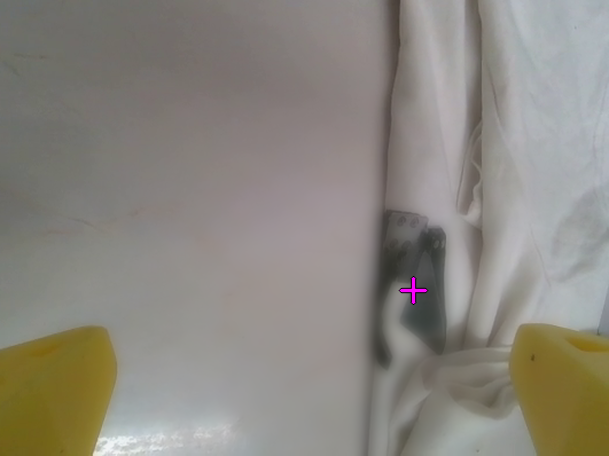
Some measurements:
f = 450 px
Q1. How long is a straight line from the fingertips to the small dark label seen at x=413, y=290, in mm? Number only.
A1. 101

